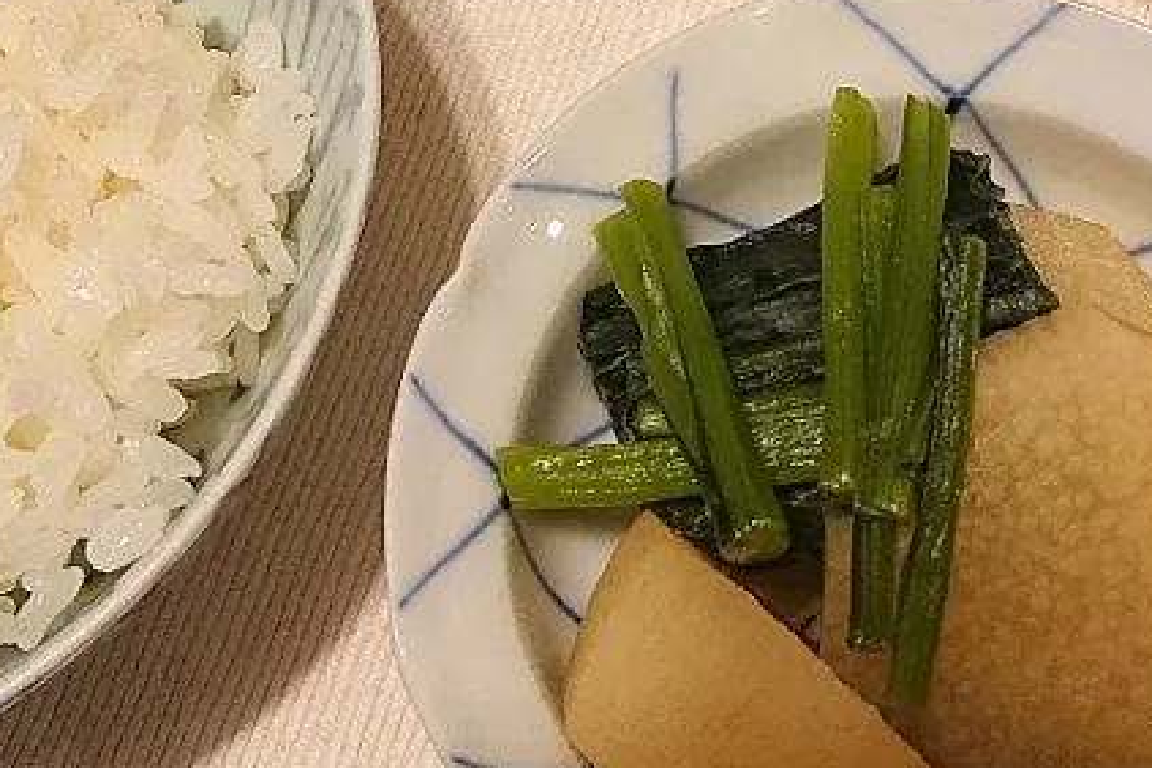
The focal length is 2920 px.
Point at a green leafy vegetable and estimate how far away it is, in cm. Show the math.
Pixel: (897, 371)
Endpoints: (864, 649), (930, 99)
Apparent size = sqrt((930 - 864)**2 + (649 - 99)**2) = 554 px
Actual size ~ 6.2 cm
Depth = focal length * actual size / apparent size = 2920 * 6.2 / 554 = 32.7 cm
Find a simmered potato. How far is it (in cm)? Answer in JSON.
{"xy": [1109, 556], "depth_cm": 32.3}
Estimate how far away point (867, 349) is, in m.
0.331
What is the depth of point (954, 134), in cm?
34.9
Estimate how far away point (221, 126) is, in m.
0.343
